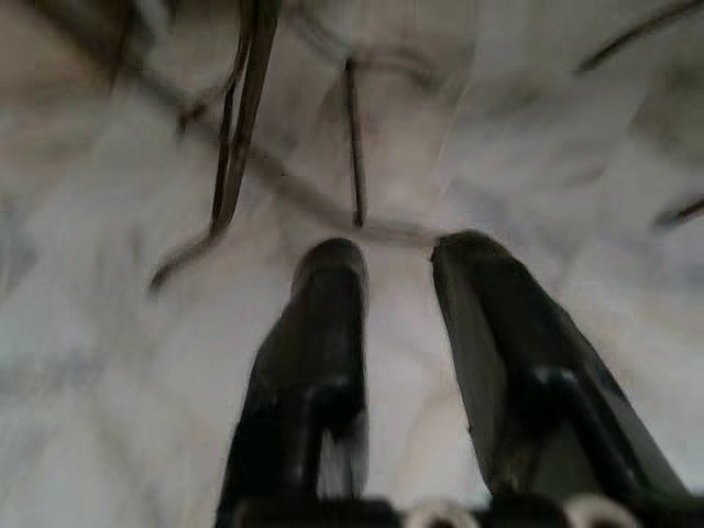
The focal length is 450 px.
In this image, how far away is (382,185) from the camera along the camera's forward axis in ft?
2.87

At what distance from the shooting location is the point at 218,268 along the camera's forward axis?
0.86 m

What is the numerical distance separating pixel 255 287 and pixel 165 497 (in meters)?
0.37

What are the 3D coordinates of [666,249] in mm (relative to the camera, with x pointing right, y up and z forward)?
(560, 21, 774)

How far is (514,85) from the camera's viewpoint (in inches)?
36.96

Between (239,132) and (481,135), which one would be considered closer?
(239,132)

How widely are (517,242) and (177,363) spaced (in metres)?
0.66

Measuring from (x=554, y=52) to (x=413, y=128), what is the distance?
374 mm

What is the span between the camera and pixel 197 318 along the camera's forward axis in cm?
82.8

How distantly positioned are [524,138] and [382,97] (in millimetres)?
324

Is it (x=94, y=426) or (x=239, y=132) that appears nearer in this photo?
(x=239, y=132)

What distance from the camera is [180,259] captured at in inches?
33.83

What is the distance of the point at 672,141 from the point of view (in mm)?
832

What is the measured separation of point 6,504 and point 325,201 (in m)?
0.78

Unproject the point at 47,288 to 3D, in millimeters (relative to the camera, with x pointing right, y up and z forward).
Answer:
(-634, -58, 907)

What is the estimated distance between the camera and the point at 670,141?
0.83 m

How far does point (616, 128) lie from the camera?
858 mm

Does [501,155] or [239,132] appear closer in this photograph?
[239,132]

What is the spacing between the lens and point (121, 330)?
0.84 m

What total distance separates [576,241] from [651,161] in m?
0.23

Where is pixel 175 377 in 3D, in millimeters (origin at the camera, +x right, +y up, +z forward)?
(-319, -212, 791)
